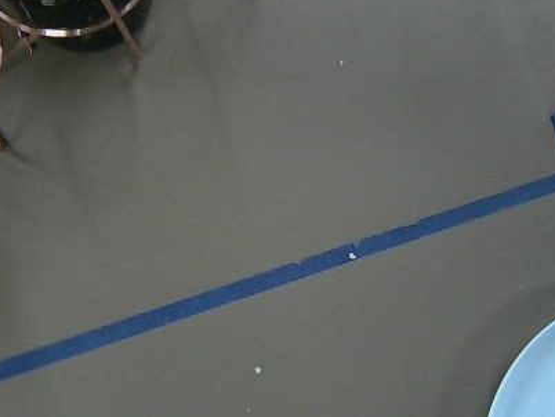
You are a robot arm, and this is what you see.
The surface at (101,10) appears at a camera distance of 12 in.
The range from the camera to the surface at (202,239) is 14 in.
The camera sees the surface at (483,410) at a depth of 13 in.
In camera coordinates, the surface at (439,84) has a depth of 14 in.
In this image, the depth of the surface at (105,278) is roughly 13 in.
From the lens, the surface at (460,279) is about 14 in away.
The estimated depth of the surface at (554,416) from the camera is 13 in.
